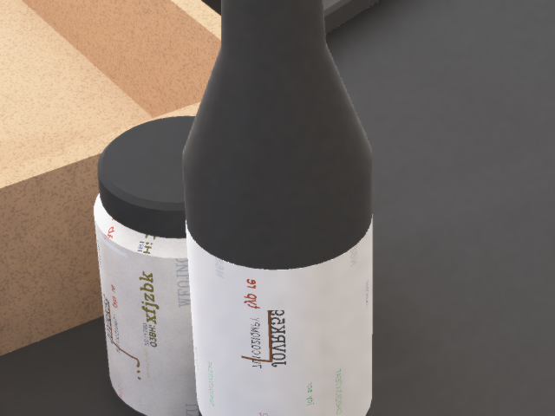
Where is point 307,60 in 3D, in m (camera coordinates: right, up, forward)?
(0.009, 0.044, 0.580)

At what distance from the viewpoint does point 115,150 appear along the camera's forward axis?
0.69m

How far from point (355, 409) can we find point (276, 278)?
0.229 feet

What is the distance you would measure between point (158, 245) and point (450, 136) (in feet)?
0.79

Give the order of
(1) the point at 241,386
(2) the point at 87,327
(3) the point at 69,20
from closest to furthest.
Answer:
(1) the point at 241,386
(2) the point at 87,327
(3) the point at 69,20

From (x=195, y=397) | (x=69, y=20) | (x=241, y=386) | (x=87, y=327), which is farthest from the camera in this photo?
(x=69, y=20)

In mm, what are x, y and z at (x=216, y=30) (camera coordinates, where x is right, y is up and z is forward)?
(-25, 74, 807)

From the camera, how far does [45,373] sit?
744 millimetres

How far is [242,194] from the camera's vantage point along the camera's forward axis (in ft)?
1.94

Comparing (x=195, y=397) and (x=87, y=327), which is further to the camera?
(x=87, y=327)

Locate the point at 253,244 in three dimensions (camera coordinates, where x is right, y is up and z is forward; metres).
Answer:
(-0.007, -0.011, 0.598)

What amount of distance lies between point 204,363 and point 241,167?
0.278 feet

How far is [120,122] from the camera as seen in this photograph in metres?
0.89

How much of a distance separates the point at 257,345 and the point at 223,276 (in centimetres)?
2.6

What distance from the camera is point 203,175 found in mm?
597

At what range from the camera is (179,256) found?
0.67m

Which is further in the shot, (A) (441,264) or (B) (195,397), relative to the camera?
(A) (441,264)

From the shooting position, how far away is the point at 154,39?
2.815 feet

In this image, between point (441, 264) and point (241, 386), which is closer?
point (241, 386)

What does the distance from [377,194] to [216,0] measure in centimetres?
17.4

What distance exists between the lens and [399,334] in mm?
758

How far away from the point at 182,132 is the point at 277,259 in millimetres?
111

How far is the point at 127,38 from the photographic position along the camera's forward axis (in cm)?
88.3
